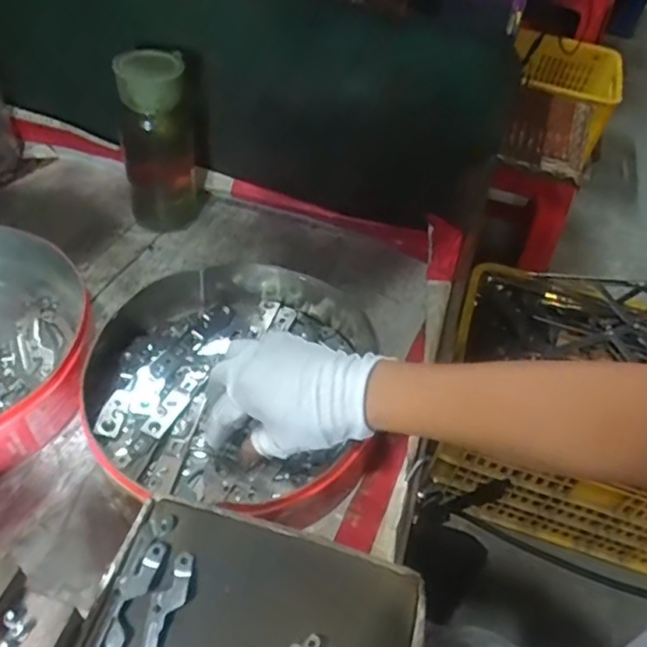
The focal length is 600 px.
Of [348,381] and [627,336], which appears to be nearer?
[348,381]

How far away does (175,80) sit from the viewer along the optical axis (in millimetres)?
571

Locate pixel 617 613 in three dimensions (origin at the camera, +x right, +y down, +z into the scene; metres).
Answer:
(0.552, 0.544, 1.120)

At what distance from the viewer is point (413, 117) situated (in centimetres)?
58.4

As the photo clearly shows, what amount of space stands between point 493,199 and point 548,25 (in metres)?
0.56

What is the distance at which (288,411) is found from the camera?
421 mm

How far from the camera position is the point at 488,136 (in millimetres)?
565

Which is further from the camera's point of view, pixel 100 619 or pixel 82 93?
pixel 82 93

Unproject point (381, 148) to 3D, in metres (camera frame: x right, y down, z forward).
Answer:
(0.062, -0.186, 0.634)

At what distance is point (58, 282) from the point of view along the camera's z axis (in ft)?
1.97

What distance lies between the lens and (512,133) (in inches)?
48.95

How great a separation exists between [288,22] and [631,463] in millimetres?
475

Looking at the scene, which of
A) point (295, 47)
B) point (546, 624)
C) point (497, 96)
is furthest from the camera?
point (497, 96)

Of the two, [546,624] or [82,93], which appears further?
[546,624]

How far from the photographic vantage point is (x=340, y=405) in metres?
0.41

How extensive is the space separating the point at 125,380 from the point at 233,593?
0.757 ft

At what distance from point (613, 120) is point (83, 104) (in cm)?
191.0

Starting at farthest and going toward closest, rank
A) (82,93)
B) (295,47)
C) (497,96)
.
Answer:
(497,96), (82,93), (295,47)

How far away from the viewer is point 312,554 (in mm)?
372

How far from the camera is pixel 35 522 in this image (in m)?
0.44

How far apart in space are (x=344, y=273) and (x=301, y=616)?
1.260 ft

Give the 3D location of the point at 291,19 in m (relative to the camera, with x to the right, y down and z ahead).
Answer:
(-0.029, -0.283, 0.557)

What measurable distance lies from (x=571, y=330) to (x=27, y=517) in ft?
3.13
